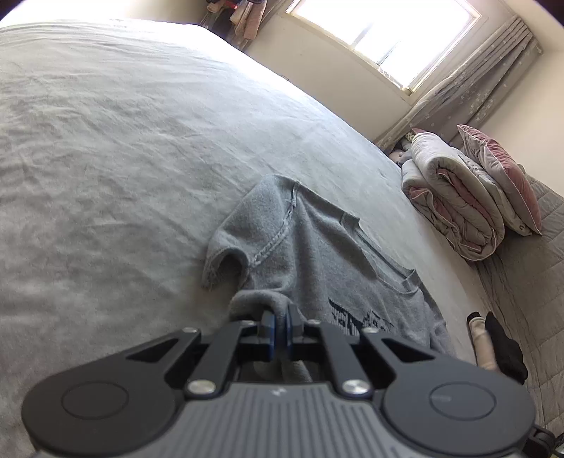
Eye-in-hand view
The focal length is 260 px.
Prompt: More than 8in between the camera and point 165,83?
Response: Yes

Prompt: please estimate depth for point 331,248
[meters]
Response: About 0.337m.

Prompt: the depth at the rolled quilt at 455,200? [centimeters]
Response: Its depth is about 80.9cm.

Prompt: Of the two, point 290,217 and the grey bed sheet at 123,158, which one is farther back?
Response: That's point 290,217.

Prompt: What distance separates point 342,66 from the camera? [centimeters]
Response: Its depth is about 182.9cm.

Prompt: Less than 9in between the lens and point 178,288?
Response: Yes

